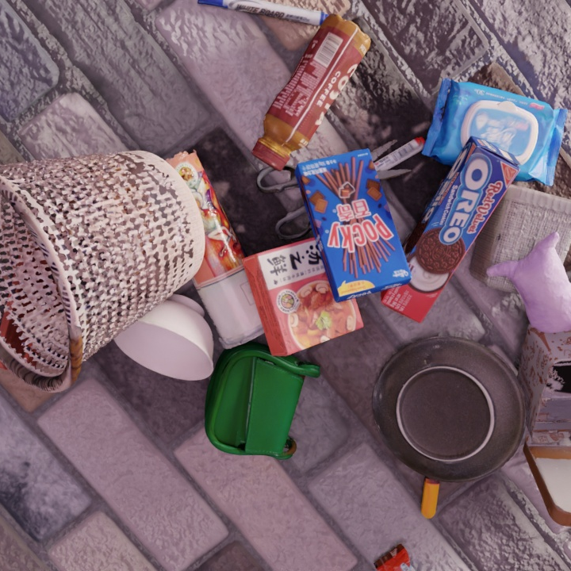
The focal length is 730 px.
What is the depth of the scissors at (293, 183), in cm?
82.6
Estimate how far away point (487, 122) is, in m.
0.797
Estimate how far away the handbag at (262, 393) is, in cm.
84.6
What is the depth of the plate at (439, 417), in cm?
84.5
